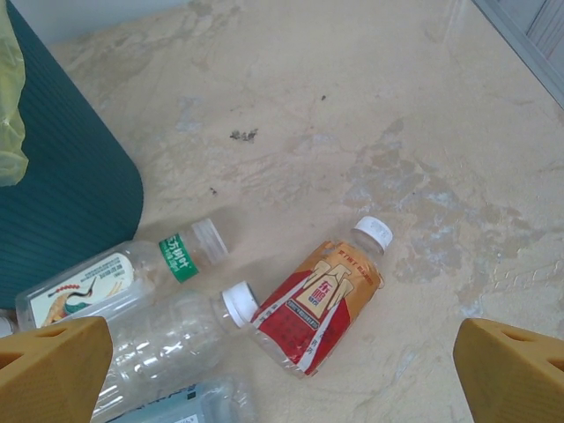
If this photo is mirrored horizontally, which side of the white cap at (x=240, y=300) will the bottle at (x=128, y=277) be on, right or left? right
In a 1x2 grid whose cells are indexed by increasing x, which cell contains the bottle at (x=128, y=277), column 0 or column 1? column 0
